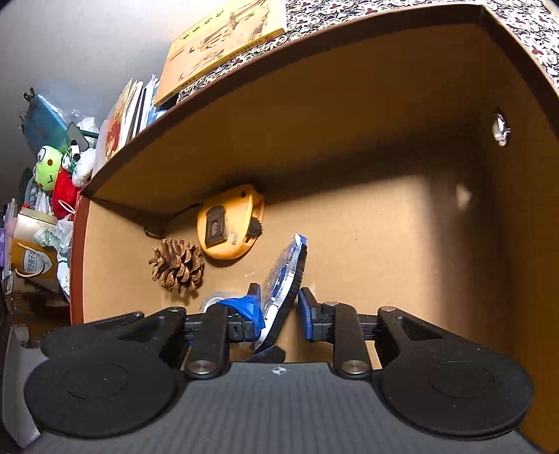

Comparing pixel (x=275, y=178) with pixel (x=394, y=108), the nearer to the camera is pixel (x=394, y=108).
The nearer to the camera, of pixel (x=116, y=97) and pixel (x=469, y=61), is pixel (x=469, y=61).
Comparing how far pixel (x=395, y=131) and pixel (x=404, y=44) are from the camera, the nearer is pixel (x=404, y=44).
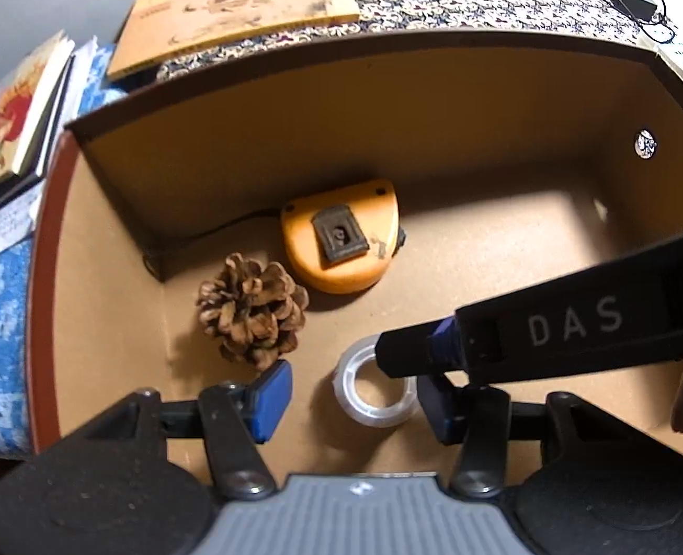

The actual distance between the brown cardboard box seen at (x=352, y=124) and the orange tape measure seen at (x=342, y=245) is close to 0.058 meters.
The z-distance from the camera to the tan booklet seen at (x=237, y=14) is 0.305 meters.
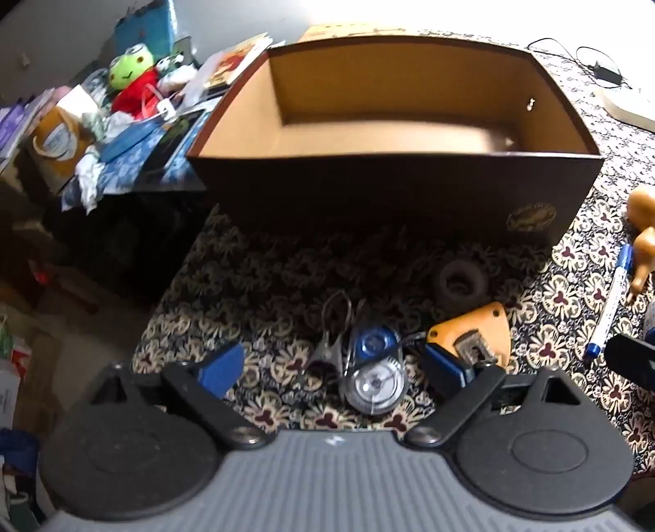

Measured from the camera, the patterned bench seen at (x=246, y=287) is 0.265 meters away.
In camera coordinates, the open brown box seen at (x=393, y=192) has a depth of 0.202 meters.
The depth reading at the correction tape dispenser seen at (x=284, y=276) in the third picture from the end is 0.135 meters.
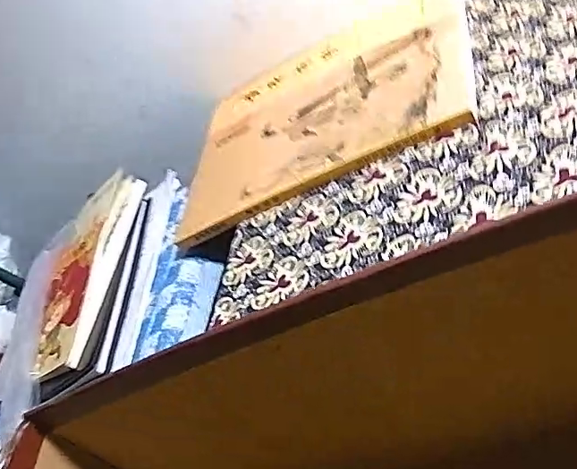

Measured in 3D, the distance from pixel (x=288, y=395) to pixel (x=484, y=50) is 0.302 meters.
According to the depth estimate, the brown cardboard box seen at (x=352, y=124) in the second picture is 0.173 meters from the camera.
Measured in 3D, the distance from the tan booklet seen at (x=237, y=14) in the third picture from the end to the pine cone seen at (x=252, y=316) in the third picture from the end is 0.310 meters.
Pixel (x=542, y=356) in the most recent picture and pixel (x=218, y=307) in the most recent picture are 0.262 meters apart.
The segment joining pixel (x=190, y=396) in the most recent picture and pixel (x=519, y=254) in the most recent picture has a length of 0.132 meters.
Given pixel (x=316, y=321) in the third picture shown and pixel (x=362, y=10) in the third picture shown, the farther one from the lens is pixel (x=362, y=10) in the third picture shown.
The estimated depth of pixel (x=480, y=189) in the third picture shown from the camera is 0.182 meters.
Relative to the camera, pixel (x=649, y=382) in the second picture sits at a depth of 0.174 meters.
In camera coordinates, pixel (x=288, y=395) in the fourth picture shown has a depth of 0.232 meters.
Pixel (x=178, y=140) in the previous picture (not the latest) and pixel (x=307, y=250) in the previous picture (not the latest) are 0.357 meters apart.
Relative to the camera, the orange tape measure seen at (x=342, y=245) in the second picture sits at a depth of 0.188 meters.
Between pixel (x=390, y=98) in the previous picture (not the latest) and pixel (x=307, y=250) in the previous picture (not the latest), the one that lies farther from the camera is pixel (x=390, y=98) in the previous picture (not the latest).
